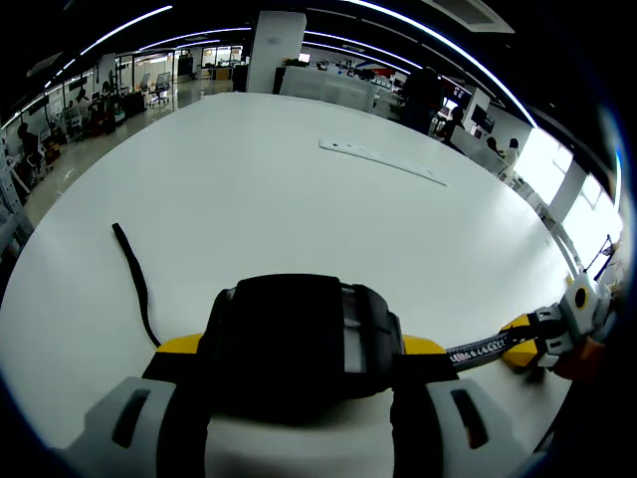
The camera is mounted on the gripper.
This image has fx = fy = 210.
Question: Out of the case at <299, 338> and the spot at <221, 78>, which one is the farther away?
Answer: Ranking the case at <299, 338> and the spot at <221, 78> by depth, the farther comes out as the spot at <221, 78>.

Question: Can you tell if the spot at <332, 407> is closer to the camera than the spot at <396, 249>?
Answer: Yes.

Question: Work out how far the spot at <204, 204> is from the camera's viewpoint.
Answer: The spot at <204, 204> has a depth from the camera of 7.7 in.

Question: Please give distance of the spot at <204, 204> from the case at <299, 338>.
Answer: The case at <299, 338> lies at a distance from the spot at <204, 204> of about 7.4 in.

